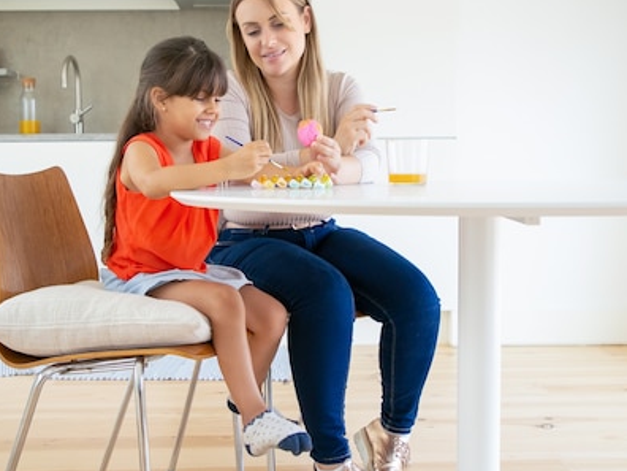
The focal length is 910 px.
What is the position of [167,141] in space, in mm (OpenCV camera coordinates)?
(-299, -191, 1837)

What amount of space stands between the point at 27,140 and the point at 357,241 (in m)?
1.95

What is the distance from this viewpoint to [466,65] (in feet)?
11.7

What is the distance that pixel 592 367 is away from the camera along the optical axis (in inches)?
128

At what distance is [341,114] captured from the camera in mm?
2056

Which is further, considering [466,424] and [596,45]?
[596,45]

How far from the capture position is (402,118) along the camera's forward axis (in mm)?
3430

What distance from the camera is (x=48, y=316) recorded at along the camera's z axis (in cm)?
148

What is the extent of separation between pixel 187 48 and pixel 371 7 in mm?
1762

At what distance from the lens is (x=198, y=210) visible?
1786 millimetres

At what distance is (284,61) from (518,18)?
187 centimetres

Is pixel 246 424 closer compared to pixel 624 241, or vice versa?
pixel 246 424

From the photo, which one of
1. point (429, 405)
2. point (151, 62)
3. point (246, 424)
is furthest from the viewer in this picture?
point (429, 405)

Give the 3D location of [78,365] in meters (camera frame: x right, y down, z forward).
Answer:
(-0.40, 0.22, 1.52)

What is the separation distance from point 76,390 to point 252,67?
1.40 meters

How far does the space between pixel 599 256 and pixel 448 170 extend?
2.32 ft

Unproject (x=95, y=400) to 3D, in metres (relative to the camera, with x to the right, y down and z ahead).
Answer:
(-0.67, 0.51, 2.78)

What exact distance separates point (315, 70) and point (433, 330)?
2.06ft

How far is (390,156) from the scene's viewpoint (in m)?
1.70

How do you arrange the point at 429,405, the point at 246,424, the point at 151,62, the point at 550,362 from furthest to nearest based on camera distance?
the point at 550,362
the point at 429,405
the point at 151,62
the point at 246,424

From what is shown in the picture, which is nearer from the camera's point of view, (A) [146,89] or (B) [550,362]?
(A) [146,89]

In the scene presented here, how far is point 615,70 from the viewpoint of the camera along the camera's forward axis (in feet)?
11.7

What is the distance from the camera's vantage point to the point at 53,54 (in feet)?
13.1
